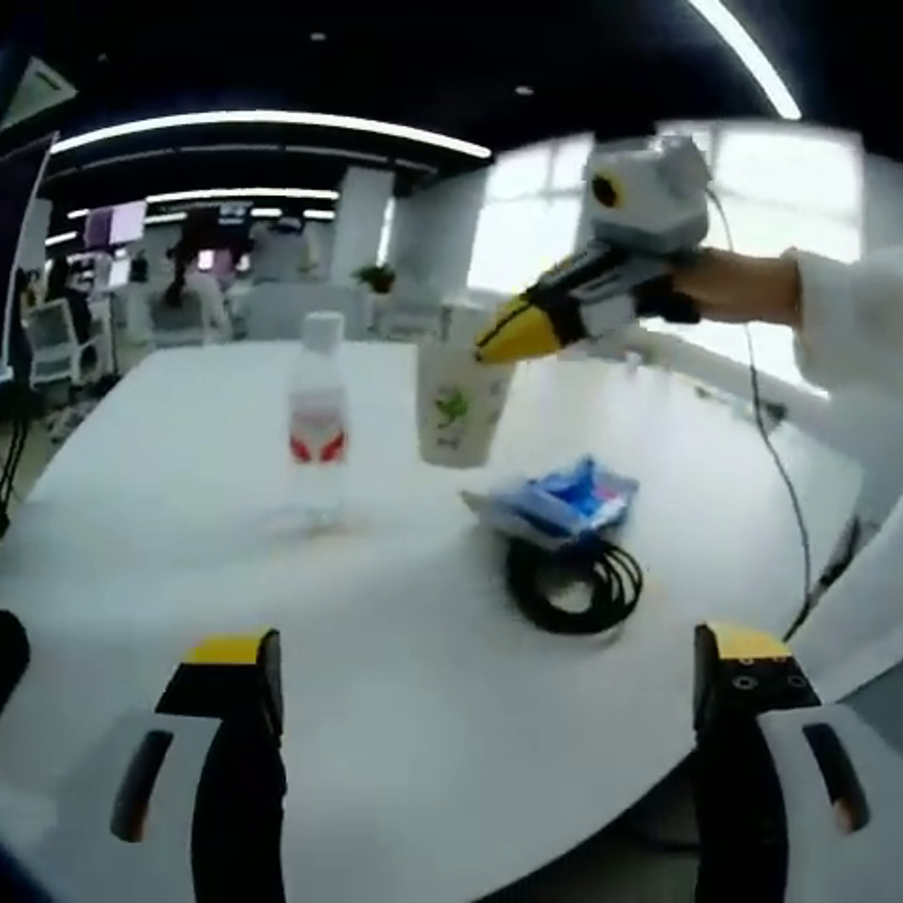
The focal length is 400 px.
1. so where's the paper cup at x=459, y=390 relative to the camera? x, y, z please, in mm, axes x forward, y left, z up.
(250, 9, 46)
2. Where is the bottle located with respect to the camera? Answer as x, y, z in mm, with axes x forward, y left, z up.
(279, 118, 61)
